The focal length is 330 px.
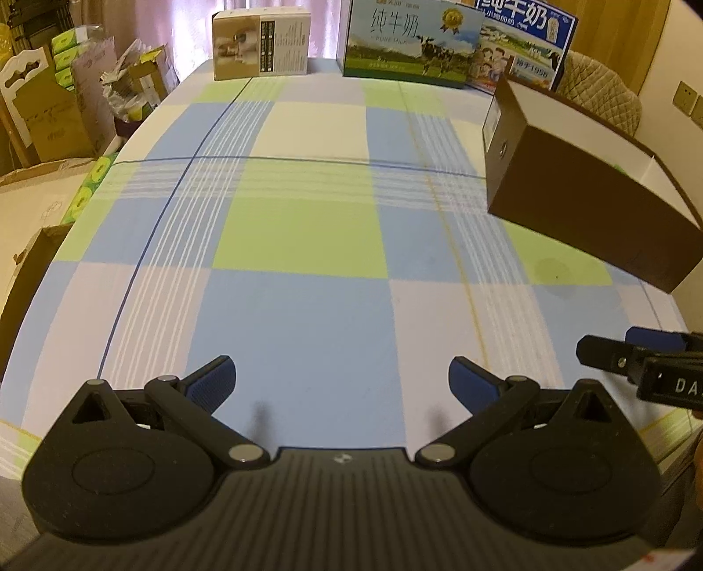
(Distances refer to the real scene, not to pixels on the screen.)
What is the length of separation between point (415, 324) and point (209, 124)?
39.8cm

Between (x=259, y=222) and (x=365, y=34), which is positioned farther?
(x=365, y=34)

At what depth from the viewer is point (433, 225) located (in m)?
0.323

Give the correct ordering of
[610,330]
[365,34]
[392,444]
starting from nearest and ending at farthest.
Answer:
[392,444], [610,330], [365,34]

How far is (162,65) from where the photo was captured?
0.801 meters

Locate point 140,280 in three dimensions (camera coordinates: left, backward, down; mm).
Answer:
(175, -246, 0)

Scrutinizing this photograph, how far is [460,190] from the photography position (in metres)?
0.368

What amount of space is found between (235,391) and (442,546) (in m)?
0.190

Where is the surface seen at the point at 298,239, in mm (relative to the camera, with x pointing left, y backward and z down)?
(40, -292, -36)

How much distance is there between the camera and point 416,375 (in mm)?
222

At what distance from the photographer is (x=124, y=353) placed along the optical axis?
0.668ft

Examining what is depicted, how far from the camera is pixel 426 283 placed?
275mm

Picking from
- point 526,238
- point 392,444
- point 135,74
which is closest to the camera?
point 392,444

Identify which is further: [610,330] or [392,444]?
[610,330]

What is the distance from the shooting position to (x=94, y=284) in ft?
0.773

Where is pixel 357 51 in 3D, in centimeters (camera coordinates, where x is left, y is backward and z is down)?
(-2.8, -52.2, -43.9)

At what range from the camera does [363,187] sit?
34.8 centimetres

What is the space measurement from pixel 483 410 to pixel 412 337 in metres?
0.167

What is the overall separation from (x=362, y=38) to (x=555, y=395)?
0.647 m

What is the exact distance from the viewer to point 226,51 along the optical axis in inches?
18.57

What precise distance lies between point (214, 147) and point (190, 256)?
188mm

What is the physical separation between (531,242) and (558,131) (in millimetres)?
280

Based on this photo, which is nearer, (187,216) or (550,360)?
(550,360)
